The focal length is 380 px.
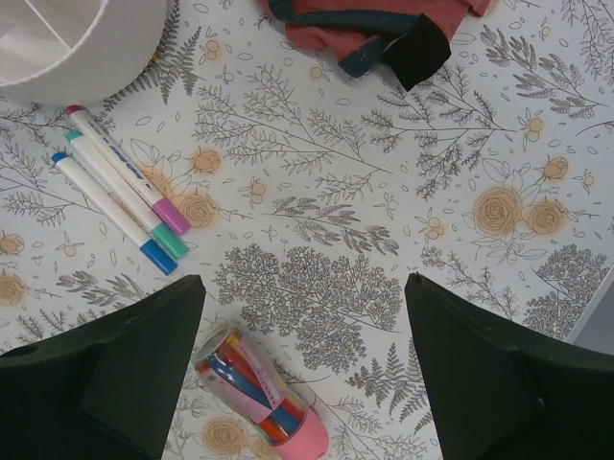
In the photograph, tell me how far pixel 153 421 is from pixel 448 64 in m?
0.291

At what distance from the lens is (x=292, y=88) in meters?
0.281

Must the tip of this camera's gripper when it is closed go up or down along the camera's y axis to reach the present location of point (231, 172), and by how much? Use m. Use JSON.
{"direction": "up", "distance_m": 0.067}

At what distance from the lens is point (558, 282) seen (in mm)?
312

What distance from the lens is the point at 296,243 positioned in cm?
30.2

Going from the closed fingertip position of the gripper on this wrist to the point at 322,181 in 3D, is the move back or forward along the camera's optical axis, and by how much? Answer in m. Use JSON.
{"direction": "forward", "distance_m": 0.145}

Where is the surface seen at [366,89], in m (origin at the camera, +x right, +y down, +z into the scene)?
(0.044, -0.109, 0.282)

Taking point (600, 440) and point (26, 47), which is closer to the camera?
point (600, 440)

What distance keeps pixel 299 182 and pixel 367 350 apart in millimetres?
153

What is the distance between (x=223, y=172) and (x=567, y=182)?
0.272 meters

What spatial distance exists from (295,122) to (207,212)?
9.8 cm

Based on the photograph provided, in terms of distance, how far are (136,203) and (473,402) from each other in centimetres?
26.6

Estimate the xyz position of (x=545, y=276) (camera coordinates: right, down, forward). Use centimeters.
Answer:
(19.8, 3.5, 31.1)

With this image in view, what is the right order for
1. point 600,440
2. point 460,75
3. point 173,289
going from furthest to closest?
point 460,75
point 173,289
point 600,440

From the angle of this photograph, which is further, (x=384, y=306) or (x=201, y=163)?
(x=384, y=306)

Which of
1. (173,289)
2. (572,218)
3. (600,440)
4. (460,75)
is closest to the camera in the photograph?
(600,440)

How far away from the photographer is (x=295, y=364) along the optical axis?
322 mm

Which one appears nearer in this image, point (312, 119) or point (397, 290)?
point (312, 119)

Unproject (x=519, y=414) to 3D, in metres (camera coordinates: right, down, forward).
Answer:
(0.039, 0.034, 0.069)

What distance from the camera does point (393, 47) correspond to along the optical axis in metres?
0.243

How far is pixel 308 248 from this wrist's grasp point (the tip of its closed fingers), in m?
0.154

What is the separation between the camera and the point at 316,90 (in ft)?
0.923

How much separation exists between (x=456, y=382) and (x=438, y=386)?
1.5 cm

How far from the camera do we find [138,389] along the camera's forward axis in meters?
0.093

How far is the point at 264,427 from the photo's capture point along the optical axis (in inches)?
11.35

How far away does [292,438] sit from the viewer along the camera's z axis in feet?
0.950

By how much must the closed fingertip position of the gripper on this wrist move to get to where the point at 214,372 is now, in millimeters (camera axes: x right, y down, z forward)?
(-66, 81, 123)
